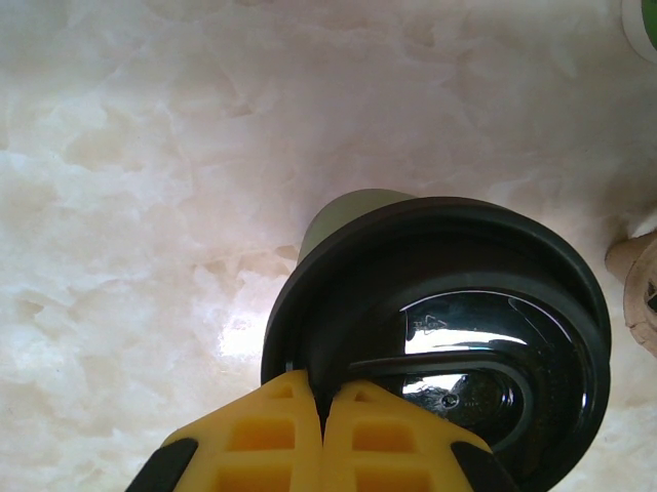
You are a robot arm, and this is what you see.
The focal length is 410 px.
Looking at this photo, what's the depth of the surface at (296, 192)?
19.4 cm
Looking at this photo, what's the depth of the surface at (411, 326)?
8.6 cm
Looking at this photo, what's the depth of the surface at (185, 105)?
17.8 cm
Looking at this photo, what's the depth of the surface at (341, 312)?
8.1 cm
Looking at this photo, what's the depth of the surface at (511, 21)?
17.7 cm
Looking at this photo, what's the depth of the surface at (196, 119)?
18.1 cm
